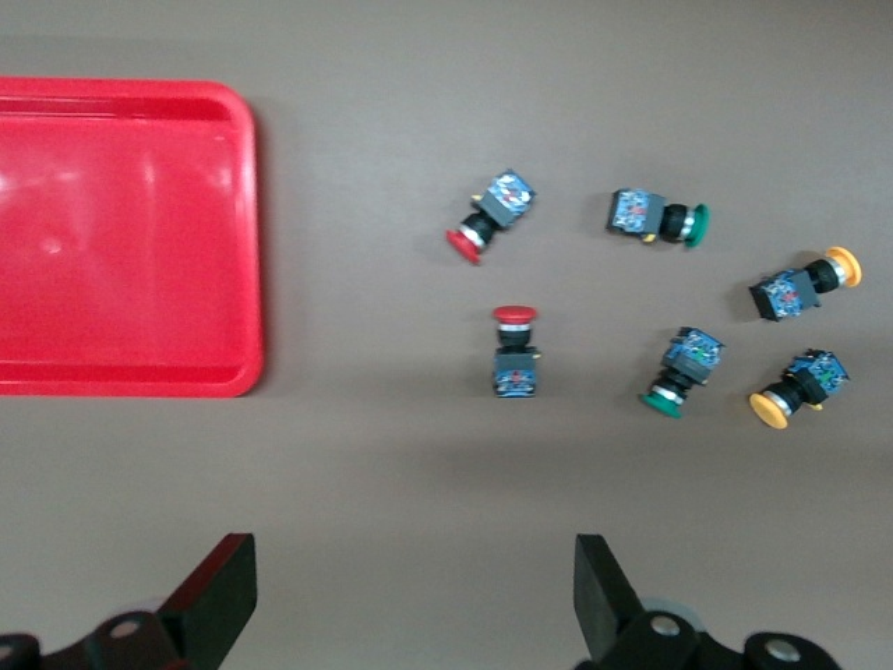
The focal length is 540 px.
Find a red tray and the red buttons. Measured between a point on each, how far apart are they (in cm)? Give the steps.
Red tray: at (126, 237), depth ≈ 47.7 cm
Red buttons: at (493, 218), depth ≈ 45.0 cm
Difference across the image ≈ 32.4 cm
Depth difference = 47.7 - 45.0 = 2.7 cm
Total distance = √(difference across the image² + depth difference²) = √(32.4² + 2.7²) = 32.5 cm
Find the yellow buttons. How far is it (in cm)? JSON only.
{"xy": [798, 291], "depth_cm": 46.5}
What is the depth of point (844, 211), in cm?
47.8
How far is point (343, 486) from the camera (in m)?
0.513
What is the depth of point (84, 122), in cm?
46.2
